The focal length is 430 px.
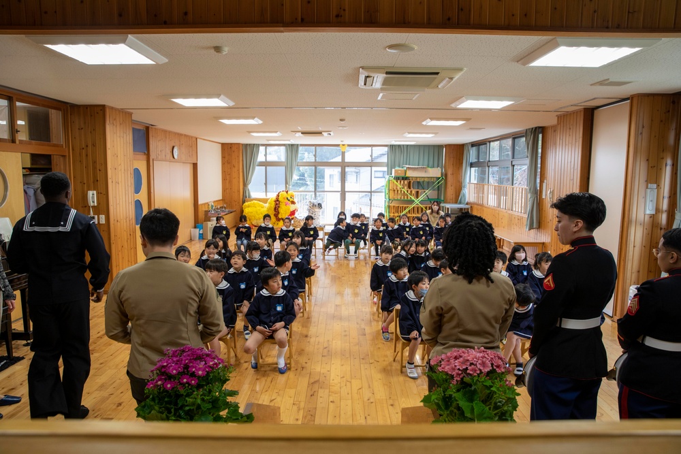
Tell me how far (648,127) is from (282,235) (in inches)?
230

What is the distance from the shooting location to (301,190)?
1477 centimetres

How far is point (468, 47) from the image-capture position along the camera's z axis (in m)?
3.08

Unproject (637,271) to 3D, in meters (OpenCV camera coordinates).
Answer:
(3.56, 0.54, 5.14)

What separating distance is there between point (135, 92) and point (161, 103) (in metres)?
0.77

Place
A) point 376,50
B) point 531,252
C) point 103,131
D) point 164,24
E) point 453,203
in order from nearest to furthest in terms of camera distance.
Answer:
point 164,24
point 376,50
point 103,131
point 531,252
point 453,203

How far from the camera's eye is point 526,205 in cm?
906

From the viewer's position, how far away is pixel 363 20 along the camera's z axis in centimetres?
246

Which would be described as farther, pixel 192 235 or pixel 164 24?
pixel 192 235

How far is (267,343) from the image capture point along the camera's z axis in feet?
13.4

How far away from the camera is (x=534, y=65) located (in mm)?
3572

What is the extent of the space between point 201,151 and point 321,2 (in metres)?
10.6

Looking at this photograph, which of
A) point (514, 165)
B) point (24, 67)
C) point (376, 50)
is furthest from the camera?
point (514, 165)

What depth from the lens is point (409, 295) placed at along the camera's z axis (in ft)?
12.4

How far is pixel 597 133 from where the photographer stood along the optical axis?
6000 millimetres

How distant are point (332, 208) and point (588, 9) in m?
12.6

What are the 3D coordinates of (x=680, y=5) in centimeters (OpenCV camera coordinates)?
(199, -130, 251)

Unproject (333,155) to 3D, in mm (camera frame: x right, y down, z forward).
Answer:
(-245, -2451, 14672)

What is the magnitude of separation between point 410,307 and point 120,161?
5001 mm

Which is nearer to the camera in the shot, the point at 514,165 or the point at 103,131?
the point at 103,131

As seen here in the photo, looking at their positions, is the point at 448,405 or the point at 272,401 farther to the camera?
the point at 272,401

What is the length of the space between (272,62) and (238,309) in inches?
100

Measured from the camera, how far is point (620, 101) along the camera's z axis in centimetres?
536
